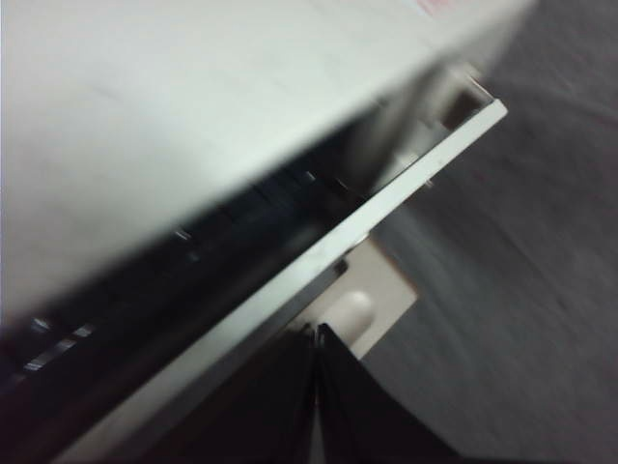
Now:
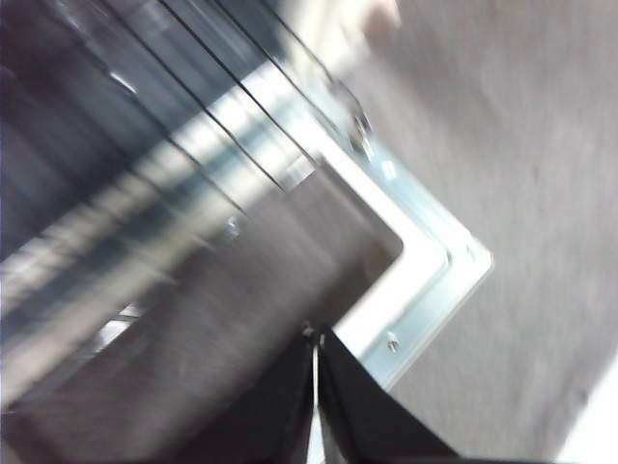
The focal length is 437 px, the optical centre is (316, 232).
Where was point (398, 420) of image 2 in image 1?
on the gripper
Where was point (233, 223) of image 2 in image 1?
hidden
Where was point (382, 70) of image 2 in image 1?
[418, 207]
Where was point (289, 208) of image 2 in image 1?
hidden
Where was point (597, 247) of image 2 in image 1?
out of view
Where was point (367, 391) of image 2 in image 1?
on the gripper
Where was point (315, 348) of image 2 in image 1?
on the gripper
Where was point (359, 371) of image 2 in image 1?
on the gripper
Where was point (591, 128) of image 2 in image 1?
out of view
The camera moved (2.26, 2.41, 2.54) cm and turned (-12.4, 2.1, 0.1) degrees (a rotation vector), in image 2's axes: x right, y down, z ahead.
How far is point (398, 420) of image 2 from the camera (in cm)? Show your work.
Match in image 1: it moves with the camera, so can't triangulate
Estimated depth: about 8.3 cm
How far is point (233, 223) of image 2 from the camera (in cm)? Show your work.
Match in image 1: hidden, so can't triangulate
Estimated depth: about 28.8 cm
